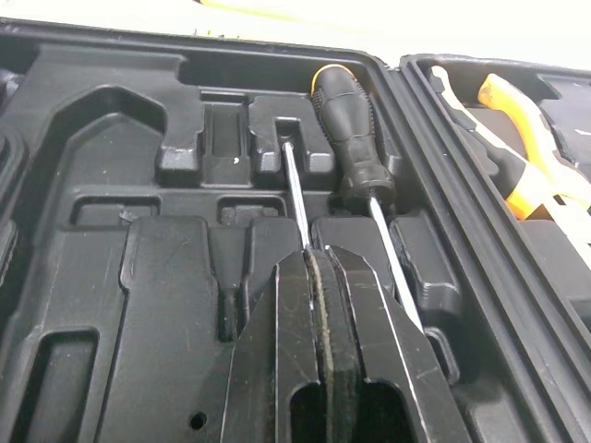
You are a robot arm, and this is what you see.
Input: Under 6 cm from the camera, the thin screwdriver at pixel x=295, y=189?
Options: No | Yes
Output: No
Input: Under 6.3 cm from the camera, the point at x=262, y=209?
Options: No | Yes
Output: No
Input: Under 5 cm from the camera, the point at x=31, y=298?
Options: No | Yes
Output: No
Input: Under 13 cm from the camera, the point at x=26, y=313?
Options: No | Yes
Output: Yes
